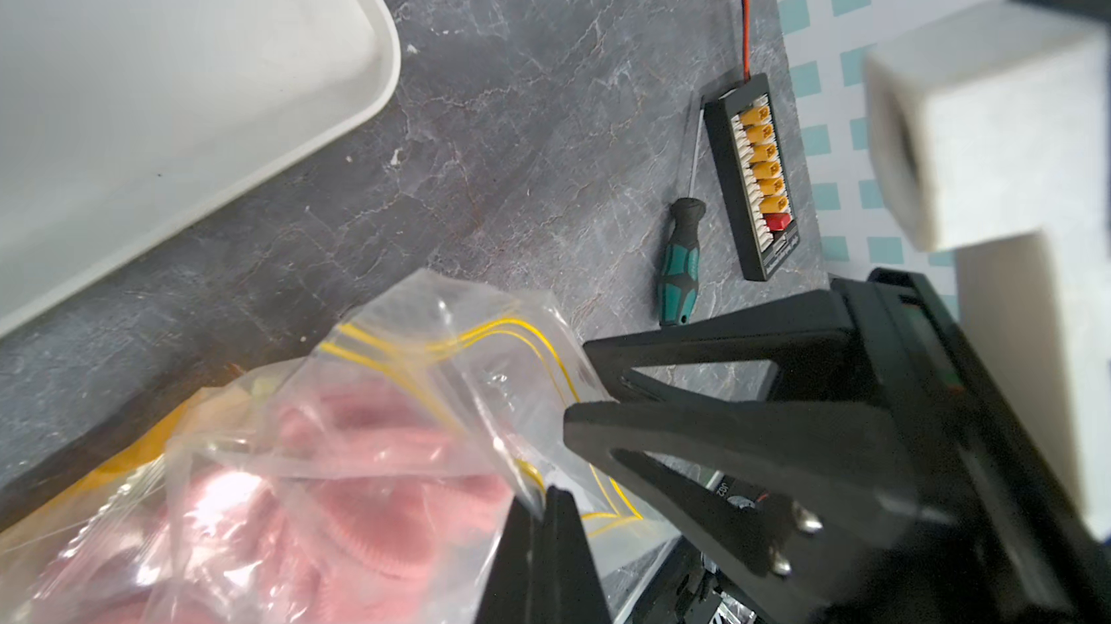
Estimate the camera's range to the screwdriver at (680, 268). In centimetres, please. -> Maybe 29.2 cm.
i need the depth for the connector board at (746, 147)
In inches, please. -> 13.3 in.
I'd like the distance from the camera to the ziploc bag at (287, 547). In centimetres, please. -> Its depth is about 16.5 cm.
